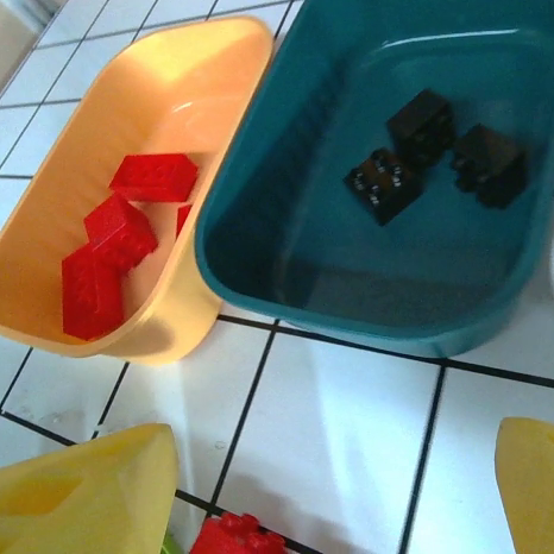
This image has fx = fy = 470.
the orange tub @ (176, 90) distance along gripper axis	0.348 meters.
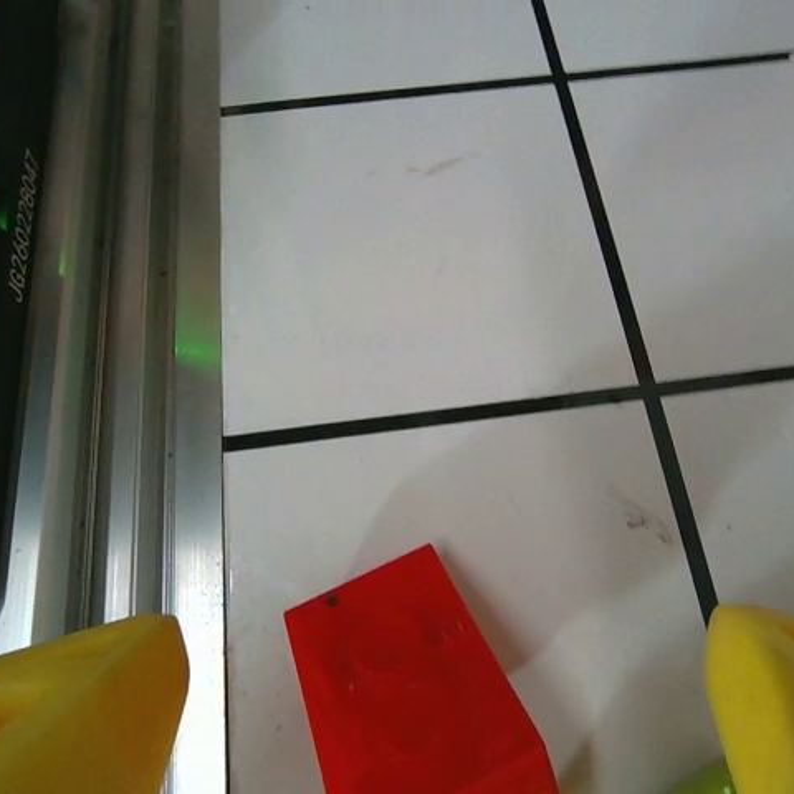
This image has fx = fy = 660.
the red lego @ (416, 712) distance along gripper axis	0.007 meters.
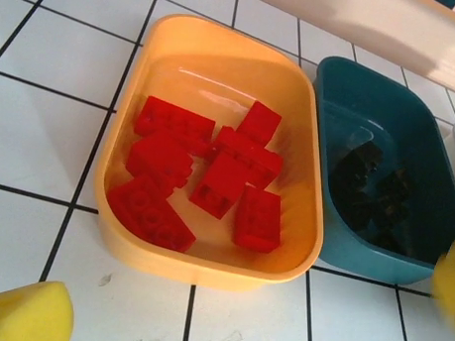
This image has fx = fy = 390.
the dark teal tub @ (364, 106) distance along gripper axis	0.403 meters.
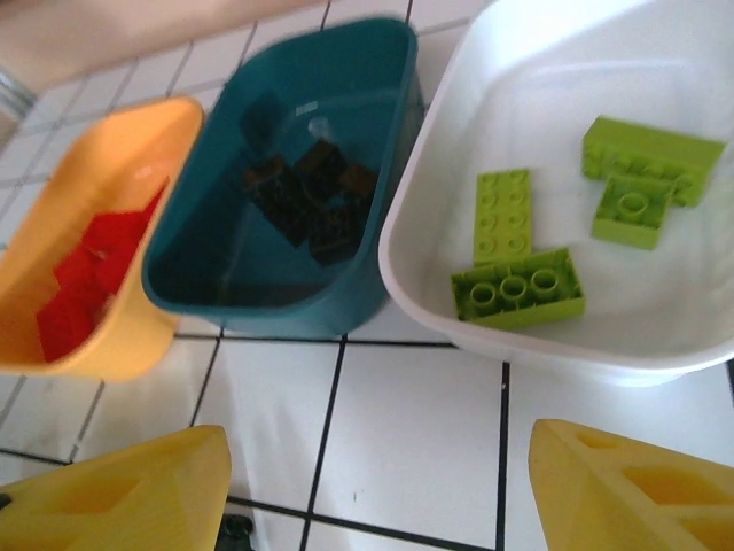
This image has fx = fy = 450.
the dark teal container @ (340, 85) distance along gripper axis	0.349 meters.
